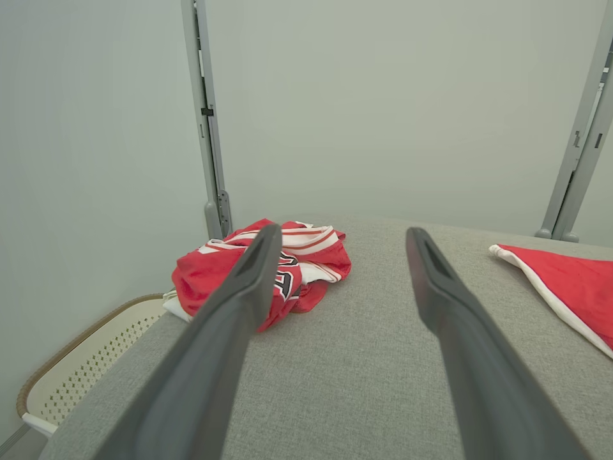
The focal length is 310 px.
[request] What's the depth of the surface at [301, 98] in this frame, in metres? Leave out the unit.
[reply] 0.846
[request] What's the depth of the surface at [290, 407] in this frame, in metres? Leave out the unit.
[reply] 0.249
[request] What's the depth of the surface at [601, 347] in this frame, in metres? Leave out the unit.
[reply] 0.261
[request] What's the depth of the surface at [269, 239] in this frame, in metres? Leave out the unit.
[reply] 0.100
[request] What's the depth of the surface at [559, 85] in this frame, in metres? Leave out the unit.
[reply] 0.651
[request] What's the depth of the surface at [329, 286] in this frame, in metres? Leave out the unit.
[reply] 0.370
